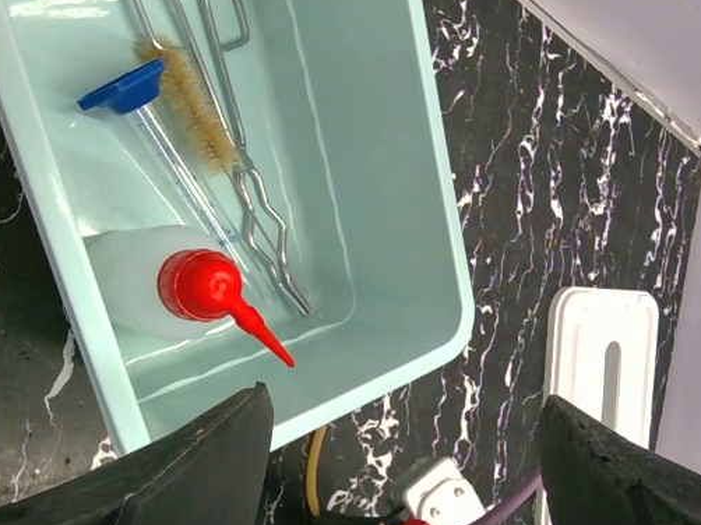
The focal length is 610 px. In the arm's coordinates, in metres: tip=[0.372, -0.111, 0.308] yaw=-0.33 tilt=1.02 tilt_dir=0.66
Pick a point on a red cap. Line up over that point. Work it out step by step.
Red cap: pixel (200, 282)
Going straight down, the gripper lands at: (142, 334)
Error right in the image ~ 0.010 m
Error up in the image ~ 0.026 m
Image right, in the arm's axes = (cos(yaw), sin(yaw)) = (cos(-0.33), sin(-0.33)) = (0.946, -0.324)
Image up, in the arm's axes = (-sin(yaw), cos(yaw)) = (0.324, 0.946)
Move = error right * image right + error up * image up = 0.010 * (0.946, -0.324) + 0.026 * (0.324, 0.946) = (0.018, 0.021) m
Goal = tip + move = (0.372, -0.111) + (0.018, 0.021) = (0.390, -0.090) m
Length of the move = sqrt(0.018**2 + 0.021**2) = 0.028 m
Lined up already (within 0.02 m)? 0.028 >= 0.02, so no
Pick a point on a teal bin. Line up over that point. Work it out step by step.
Teal bin: pixel (331, 67)
Going straight down, the gripper lands at: (142, 334)
Error right in the image ~ 0.129 m
Error up in the image ~ 0.160 m
Image right, in the arm's axes = (cos(yaw), sin(yaw)) = (cos(-0.33), sin(-0.33)) = (0.946, -0.324)
Image up, in the arm's axes = (-sin(yaw), cos(yaw)) = (0.324, 0.946)
Move = error right * image right + error up * image up = 0.129 * (0.946, -0.324) + 0.160 * (0.324, 0.946) = (0.174, 0.110) m
Goal = tip + move = (0.372, -0.111) + (0.174, 0.110) = (0.546, -0.001) m
Length of the move = sqrt(0.174**2 + 0.110**2) = 0.206 m
Lined up already (within 0.02 m)? 0.206 >= 0.02, so no
